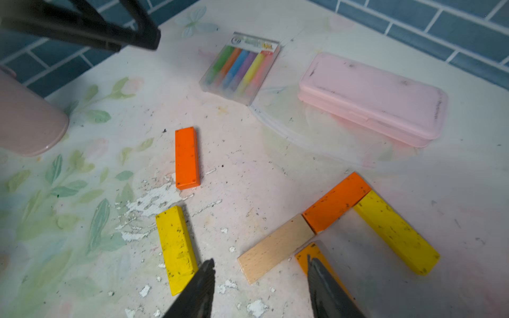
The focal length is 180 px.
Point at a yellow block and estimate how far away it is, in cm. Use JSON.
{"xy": [407, 243], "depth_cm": 19.8}
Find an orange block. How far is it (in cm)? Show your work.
Pixel: (347, 193)
Edge pixels: (309, 224), (363, 180)
Size in pixels = sqrt((363 - 309)^2 + (224 - 180)^2) = 70 px
True size: about 8.9 cm
Distance from the camera = focal length * true size / size in pixels = 180 * 8.9 / 70 = 22.9 cm
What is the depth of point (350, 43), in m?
0.355
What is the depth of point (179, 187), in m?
0.250
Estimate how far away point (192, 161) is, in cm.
25.9
